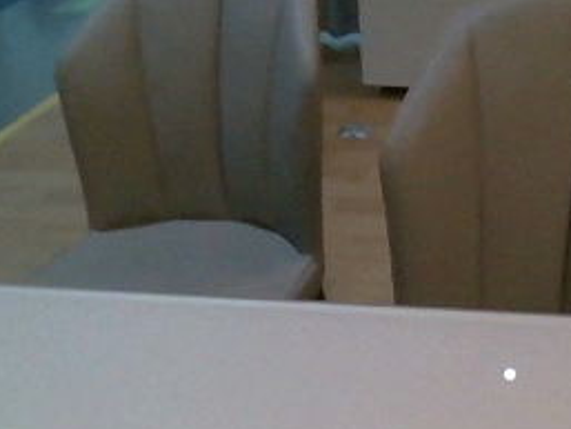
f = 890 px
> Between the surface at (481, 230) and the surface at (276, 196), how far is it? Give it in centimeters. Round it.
46 cm
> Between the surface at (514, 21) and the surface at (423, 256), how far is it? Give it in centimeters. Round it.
28 cm
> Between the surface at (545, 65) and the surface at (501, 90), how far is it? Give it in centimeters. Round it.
6 cm
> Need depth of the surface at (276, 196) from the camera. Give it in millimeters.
1415 mm
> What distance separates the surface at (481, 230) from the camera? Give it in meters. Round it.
1.02 m
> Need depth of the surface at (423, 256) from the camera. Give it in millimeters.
1003 mm
